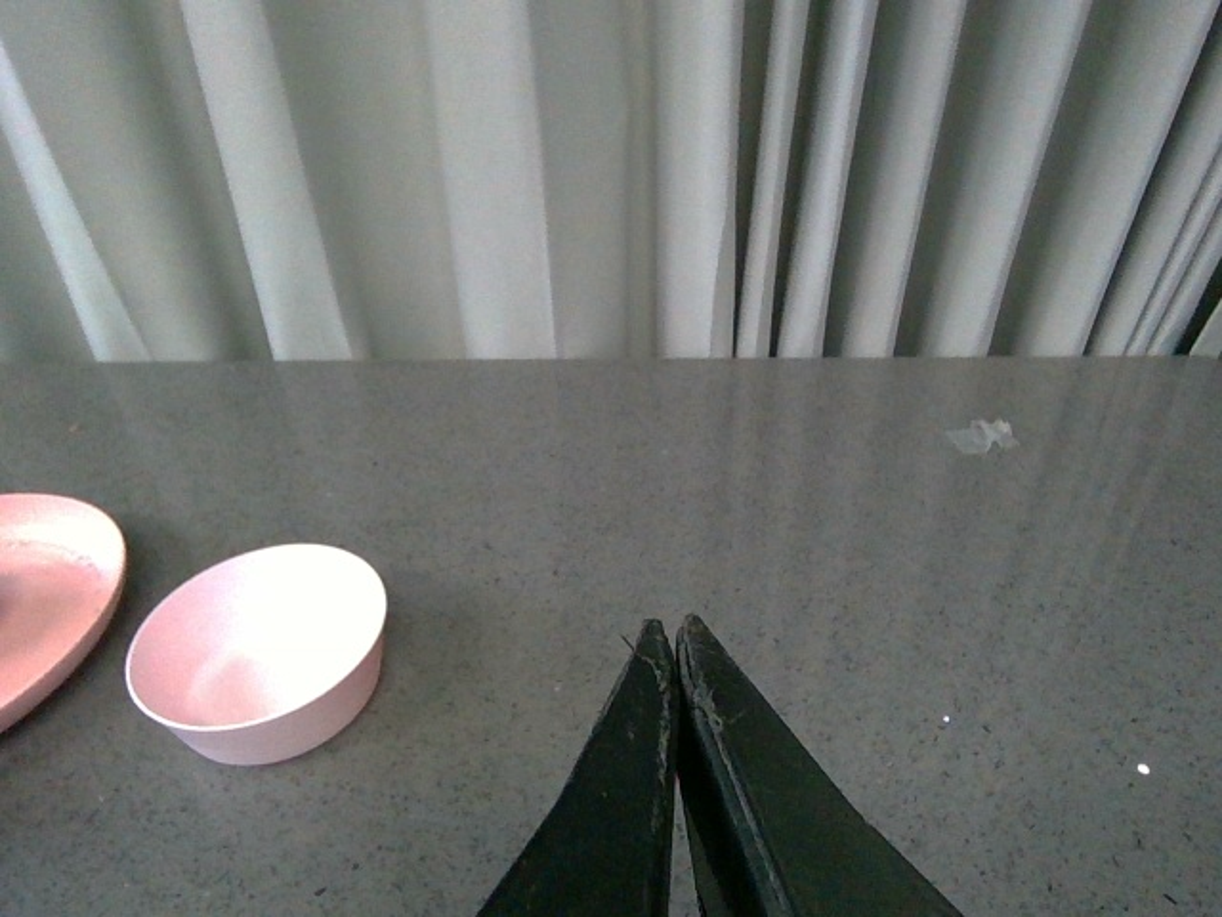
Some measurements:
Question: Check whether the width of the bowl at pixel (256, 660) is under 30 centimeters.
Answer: Yep

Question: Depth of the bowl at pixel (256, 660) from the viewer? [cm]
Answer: 39.3 centimeters

